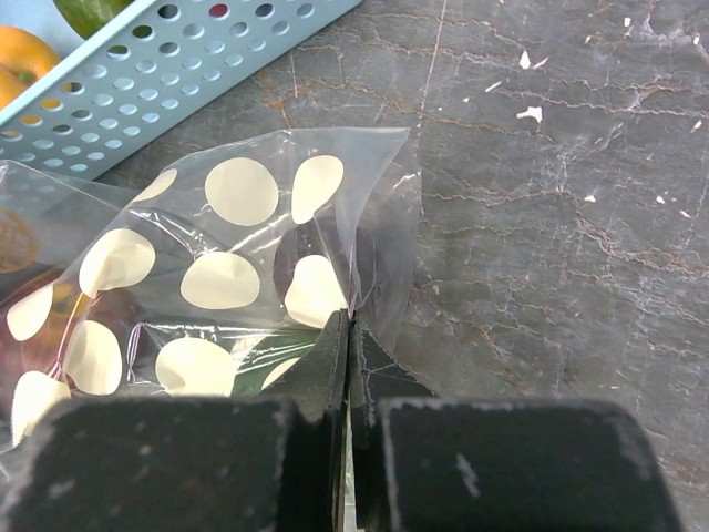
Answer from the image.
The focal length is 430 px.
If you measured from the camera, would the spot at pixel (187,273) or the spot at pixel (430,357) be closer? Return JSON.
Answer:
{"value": "spot at pixel (187,273)"}
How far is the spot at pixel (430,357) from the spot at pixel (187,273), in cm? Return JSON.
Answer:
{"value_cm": 11.7}
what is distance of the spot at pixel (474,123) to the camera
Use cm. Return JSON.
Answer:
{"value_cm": 20.4}
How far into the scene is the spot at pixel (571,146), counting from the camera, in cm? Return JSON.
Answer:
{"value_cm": 19.1}
